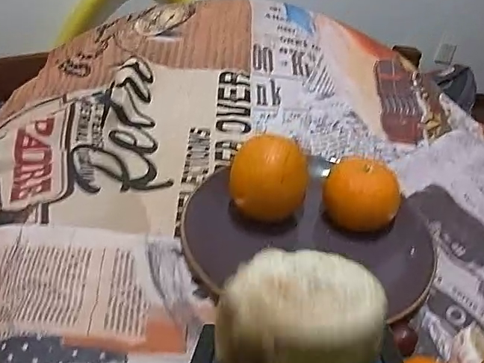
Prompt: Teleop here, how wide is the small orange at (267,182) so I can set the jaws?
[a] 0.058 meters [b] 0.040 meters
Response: a

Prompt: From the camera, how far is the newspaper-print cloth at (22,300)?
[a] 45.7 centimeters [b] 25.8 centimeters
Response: b

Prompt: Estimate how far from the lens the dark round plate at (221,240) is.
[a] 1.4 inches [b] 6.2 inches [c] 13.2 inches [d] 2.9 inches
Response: c

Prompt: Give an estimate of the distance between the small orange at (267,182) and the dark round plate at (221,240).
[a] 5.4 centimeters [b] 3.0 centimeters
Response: a

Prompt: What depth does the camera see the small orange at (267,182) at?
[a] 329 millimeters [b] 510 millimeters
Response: a

